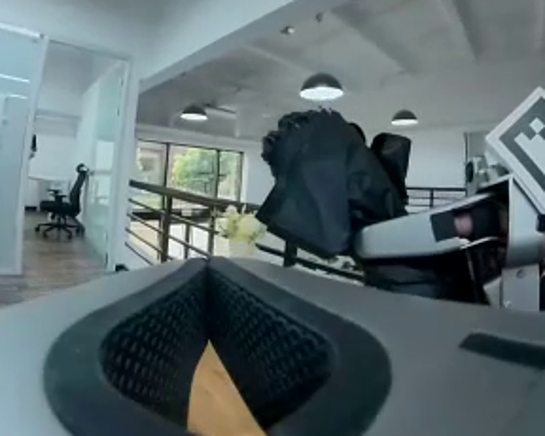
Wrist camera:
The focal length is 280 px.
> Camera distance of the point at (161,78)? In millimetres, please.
2588
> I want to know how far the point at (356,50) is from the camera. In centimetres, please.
479.5
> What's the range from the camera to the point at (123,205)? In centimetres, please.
280.6
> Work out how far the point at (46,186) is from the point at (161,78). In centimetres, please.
331.1
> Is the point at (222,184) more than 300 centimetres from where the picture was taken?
yes
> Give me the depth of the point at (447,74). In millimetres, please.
5725
